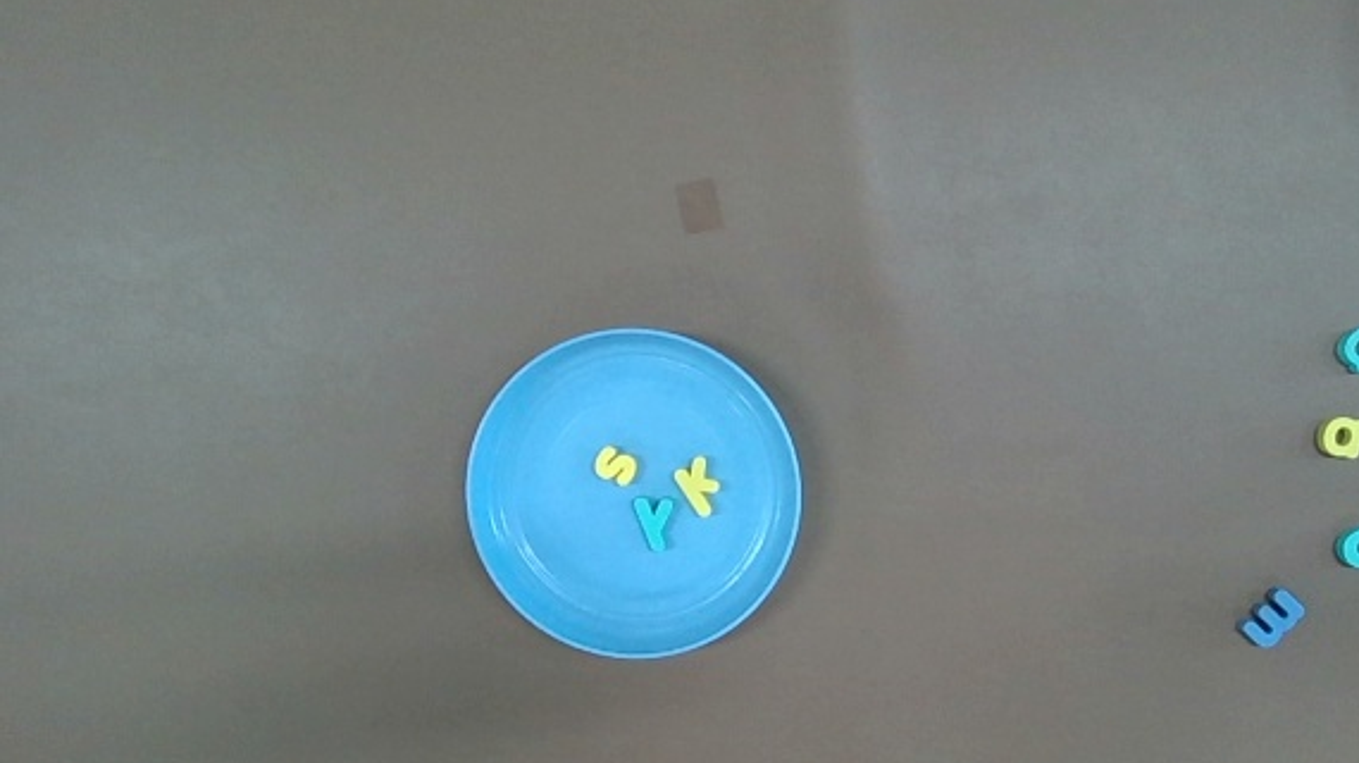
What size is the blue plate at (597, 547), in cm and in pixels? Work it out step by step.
Actual span ≈ 19.6 cm
Edge pixels: (468, 493), (799, 493)
Span in the image = 799 - 468 = 331 px
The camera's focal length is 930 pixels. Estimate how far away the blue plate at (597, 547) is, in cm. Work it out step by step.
Depth = focal length × actual span / span in the image = 930 × 19.6 / 331 = 55.1 cm
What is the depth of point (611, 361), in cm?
54.9
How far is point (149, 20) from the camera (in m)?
0.531
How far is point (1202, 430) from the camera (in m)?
0.570
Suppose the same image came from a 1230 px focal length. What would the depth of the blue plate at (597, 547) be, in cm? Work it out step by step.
Depth = focal length × actual span / span in the image = 1230 × 19.6 / 331 = 72.8 cm
